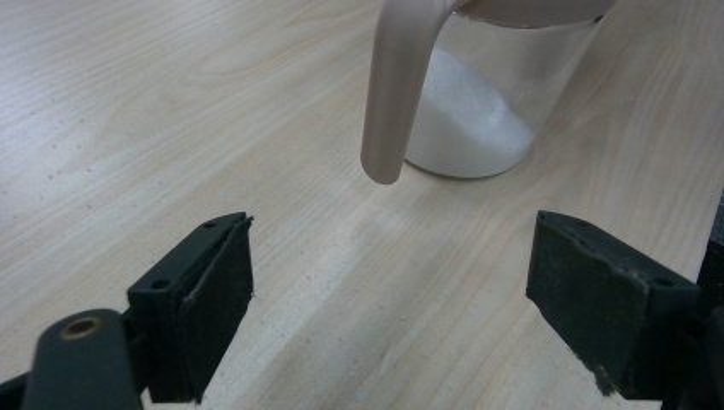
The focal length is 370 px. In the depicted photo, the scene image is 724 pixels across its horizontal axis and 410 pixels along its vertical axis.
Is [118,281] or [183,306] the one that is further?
[118,281]

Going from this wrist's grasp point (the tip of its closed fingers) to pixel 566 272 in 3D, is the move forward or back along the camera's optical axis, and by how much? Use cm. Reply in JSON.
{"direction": "back", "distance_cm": 3.4}

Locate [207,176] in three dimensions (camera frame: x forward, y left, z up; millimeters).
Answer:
(172, 72, 13)

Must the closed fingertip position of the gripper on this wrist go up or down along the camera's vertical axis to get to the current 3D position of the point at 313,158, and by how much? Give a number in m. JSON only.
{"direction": "up", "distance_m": 0.031}

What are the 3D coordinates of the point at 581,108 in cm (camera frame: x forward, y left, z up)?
(21.4, -12.7, 5.6)

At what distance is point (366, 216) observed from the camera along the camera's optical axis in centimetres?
16.3

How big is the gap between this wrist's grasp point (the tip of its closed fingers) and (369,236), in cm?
4.4

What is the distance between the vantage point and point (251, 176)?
0.17m

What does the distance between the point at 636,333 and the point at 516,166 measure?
0.434 ft

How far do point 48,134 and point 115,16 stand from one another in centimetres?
11.3

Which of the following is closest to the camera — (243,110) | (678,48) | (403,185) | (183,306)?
(183,306)

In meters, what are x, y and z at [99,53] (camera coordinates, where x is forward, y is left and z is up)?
(0.222, 0.159, 0.092)

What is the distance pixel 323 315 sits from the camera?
0.447 ft

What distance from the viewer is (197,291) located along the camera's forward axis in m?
0.07

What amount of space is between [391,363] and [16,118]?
218 millimetres

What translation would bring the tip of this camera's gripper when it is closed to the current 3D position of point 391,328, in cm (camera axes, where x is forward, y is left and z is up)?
(2.1, -0.1, -3.7)

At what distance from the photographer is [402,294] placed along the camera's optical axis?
5.61 inches

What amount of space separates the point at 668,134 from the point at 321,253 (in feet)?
0.66

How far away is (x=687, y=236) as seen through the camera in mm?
164

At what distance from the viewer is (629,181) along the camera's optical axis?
18.2cm

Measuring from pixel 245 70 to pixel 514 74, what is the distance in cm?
15.4

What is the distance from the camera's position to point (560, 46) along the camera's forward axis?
0.424 feet

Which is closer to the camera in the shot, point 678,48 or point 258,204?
point 258,204

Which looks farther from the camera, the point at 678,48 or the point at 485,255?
the point at 678,48

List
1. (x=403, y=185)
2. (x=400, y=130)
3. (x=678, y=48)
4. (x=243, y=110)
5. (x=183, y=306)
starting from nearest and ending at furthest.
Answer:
(x=183, y=306) → (x=400, y=130) → (x=403, y=185) → (x=243, y=110) → (x=678, y=48)

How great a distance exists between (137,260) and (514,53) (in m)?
0.16

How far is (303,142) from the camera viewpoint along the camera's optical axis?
0.19 m
